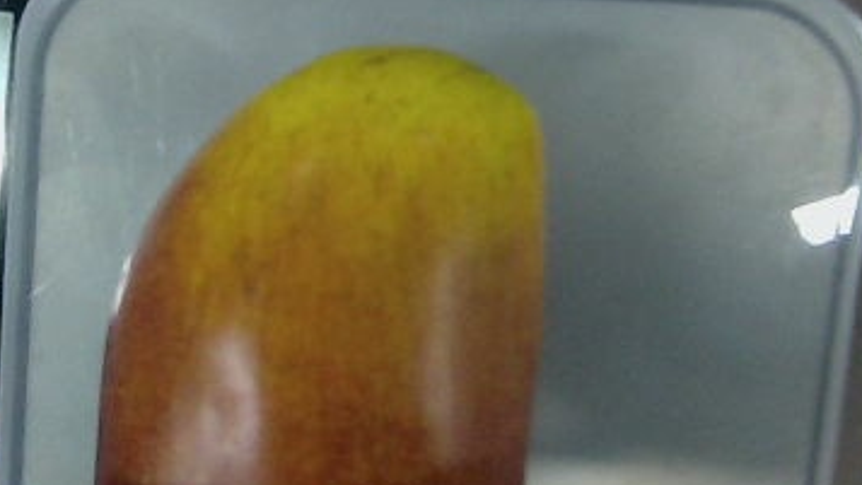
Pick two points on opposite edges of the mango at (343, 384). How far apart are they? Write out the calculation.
Real span ≈ 6.4 cm
Endpoints: (105, 368), (531, 398)
Apparent span = √((531 - 105)² + (398 - 368)²) = 427 px
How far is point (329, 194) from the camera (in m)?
0.156
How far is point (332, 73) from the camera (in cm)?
17.0
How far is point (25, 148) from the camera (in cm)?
21.4
